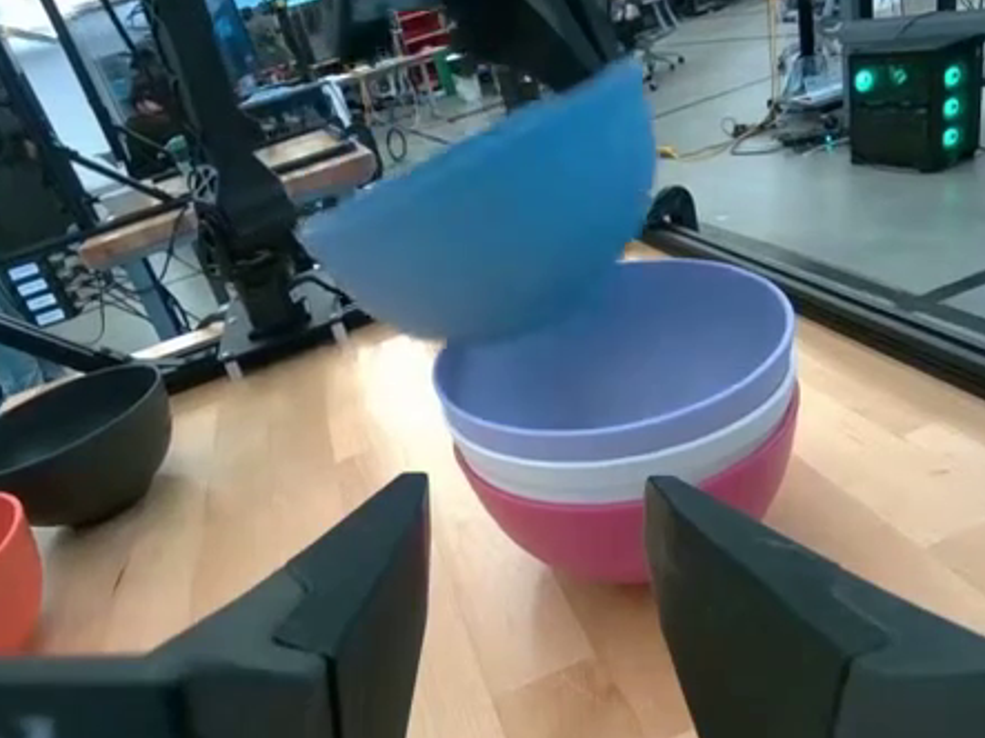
how far to the crimson-pink bowl at [583, 539] from the fingertips
Give it in centimetres. Round it. Number only. Answer: 16
How far forward along the approach axis does the blue bowl at [474, 245] sit relative to the gripper's fingertips in centimetres? Round it. Number only. Answer: 15
Tell me the sideways distance I'd have to cover to line up with the black bowl at [70, 452]. Give it in centimetres. Round it. Number only. Count right as positive. Answer: -27
How far in the gripper's pointing direction does the black bowl at [70, 452] lie beyond the fingertips in centimetres? Round it. Number only. Answer: 31
